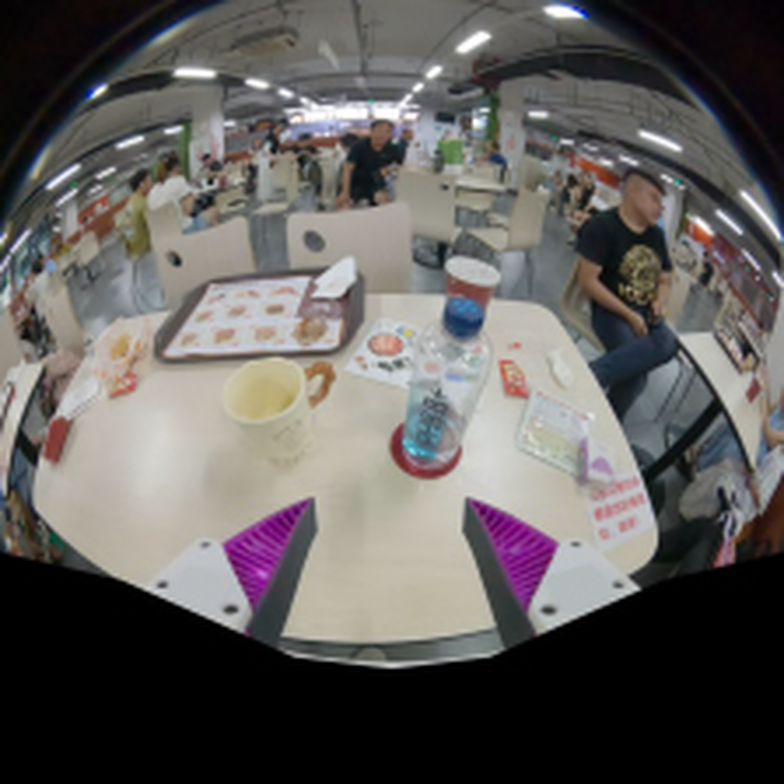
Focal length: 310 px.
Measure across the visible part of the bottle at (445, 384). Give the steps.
Physical size: about 5.2 cm
Opposite edges: (414, 380), (480, 389)
Size in pixels = sqrt((480 - 414)^2 + (389 - 380)^2) = 67 px
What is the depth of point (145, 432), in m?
0.353
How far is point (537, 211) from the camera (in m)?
1.536
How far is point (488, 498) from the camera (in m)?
0.335
